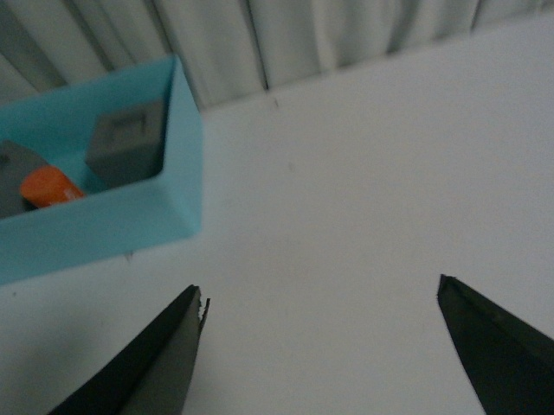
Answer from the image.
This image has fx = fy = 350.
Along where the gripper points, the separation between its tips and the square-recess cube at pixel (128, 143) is 0.298 m.
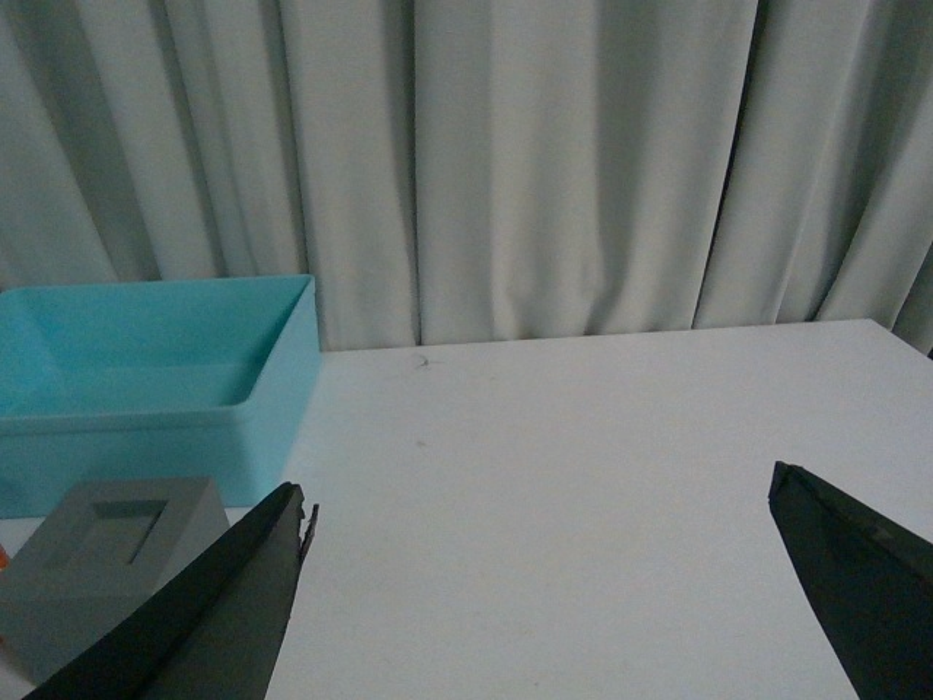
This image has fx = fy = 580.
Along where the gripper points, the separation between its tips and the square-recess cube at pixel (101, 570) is 0.137 m.
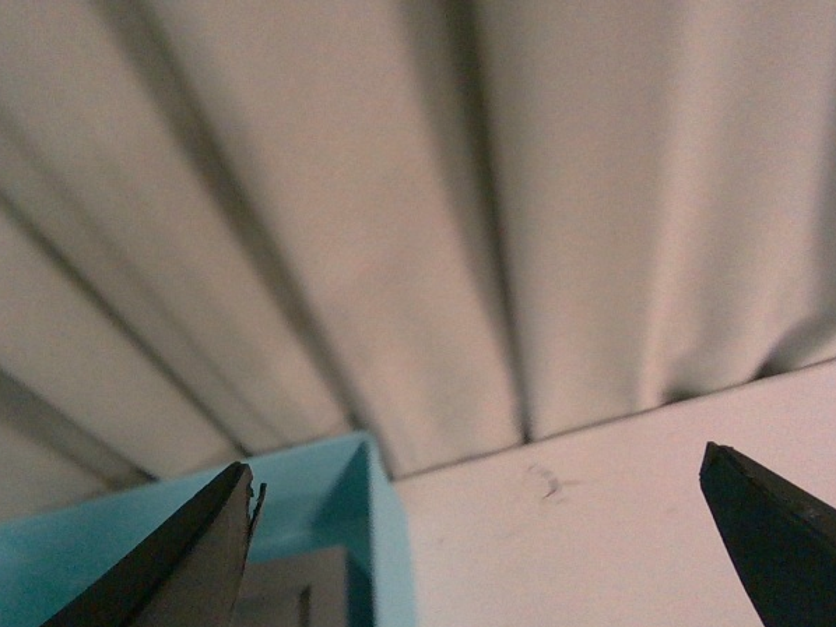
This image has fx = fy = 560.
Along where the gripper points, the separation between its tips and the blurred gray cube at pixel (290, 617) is 0.124 m.
